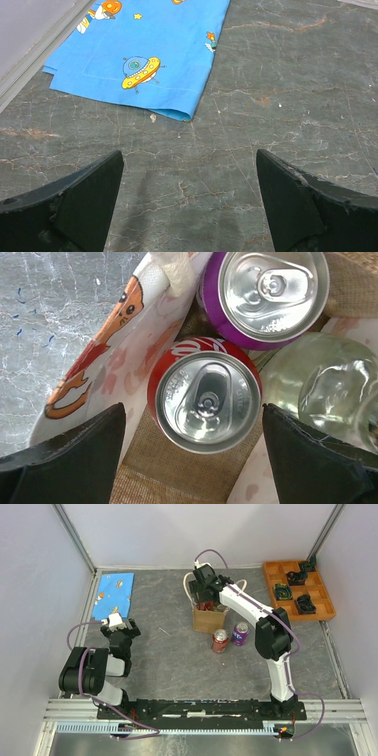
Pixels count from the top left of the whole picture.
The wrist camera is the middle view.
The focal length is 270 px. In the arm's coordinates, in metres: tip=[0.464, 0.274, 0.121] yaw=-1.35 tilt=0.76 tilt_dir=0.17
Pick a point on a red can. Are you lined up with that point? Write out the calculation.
Red can: at (205, 399)
Spot straight below the gripper: (193, 413)
Offset right in the image ~ 0.006 m
Offset up in the image ~ 0.011 m
Image right, in the arm's axes = (cos(yaw), sin(yaw)) = (cos(-1.35), sin(-1.35)) = (0.219, -0.976)
Image up, in the arm's axes = (-sin(yaw), cos(yaw)) = (0.976, 0.219)
Move = offset right * image right + offset up * image up = 0.006 * (0.219, -0.976) + 0.011 * (0.976, 0.219) = (0.012, -0.003) m
New position = tip + move = (0.464, 0.274) + (0.012, -0.003) = (0.476, 0.271) m
Length of the move = sqrt(0.012**2 + (-0.003)**2) = 0.012 m
Lined up (within 0.02 m)? 0.012 < 0.02, so yes
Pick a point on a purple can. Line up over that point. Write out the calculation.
Purple can: at (265, 283)
Spot straight below the gripper: (193, 413)
Offset right in the image ~ 0.035 m
Offset up in the image ~ 0.067 m
Image right, in the arm's axes = (cos(yaw), sin(yaw)) = (cos(-1.35), sin(-1.35)) = (0.219, -0.976)
Image up, in the arm's axes = (-sin(yaw), cos(yaw)) = (0.976, 0.219)
Move = offset right * image right + offset up * image up = 0.035 * (0.219, -0.976) + 0.067 * (0.976, 0.219) = (0.073, -0.019) m
New position = tip + move = (0.464, 0.274) + (0.073, -0.019) = (0.537, 0.255) m
Length of the move = sqrt(0.073**2 + (-0.019)**2) = 0.075 m
Lined up before the move (within 0.02 m)? 0.075 >= 0.02, so no
